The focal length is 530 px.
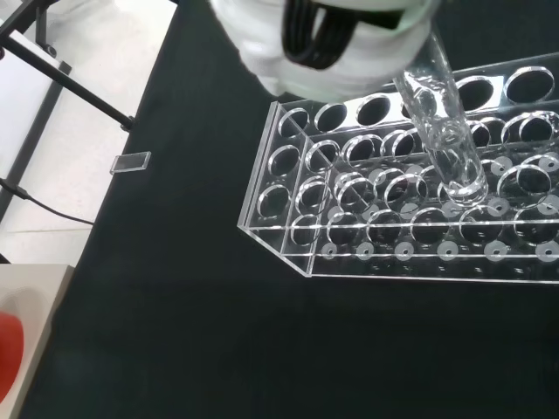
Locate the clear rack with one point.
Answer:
[410,219]

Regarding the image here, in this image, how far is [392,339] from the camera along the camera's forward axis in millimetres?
285

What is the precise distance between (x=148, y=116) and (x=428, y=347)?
0.346m

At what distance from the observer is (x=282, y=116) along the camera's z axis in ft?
1.003

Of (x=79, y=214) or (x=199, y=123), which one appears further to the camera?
(x=79, y=214)

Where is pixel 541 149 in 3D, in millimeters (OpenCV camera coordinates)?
(135, -32, 281)

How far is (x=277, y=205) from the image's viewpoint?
29.2 centimetres

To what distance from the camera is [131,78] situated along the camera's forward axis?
206.7 centimetres

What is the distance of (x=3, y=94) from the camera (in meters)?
2.182

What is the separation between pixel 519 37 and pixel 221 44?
0.266 metres

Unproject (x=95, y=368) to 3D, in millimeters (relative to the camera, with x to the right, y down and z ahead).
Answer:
(-136, 116, 393)

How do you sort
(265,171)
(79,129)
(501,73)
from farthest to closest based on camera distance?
(79,129) → (265,171) → (501,73)

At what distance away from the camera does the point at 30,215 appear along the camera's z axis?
204.7cm

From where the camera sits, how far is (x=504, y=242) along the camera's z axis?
10.75 inches

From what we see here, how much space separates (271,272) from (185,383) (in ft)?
0.294

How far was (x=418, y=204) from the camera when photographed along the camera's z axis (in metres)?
0.305

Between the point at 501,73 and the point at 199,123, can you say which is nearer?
the point at 501,73

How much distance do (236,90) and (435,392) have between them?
0.965 feet
